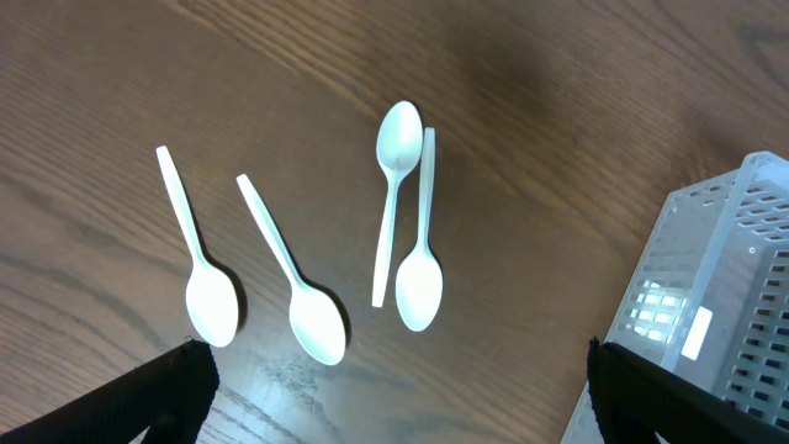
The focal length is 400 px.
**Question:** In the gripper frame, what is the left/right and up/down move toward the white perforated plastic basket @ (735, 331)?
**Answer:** 295 mm right, 164 mm down

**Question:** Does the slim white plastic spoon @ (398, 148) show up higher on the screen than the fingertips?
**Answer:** yes

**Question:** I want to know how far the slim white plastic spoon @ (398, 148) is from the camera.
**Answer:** ~330 mm

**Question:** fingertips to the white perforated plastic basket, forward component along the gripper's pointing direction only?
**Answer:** ~198 mm

